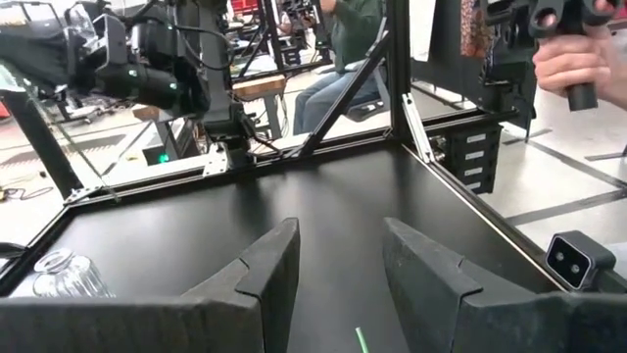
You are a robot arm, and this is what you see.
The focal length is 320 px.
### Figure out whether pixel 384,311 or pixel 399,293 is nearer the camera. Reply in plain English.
It's pixel 399,293.

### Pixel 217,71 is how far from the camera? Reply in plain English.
Pixel 217,71 sits about 0.570 m away.

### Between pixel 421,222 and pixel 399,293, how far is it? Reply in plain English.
Best guess: 0.404 m.

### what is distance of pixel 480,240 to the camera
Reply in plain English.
Estimated at 0.416 m.

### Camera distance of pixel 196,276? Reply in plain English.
It's 0.443 m away.

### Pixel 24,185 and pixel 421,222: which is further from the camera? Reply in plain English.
Pixel 24,185 is the farther one.

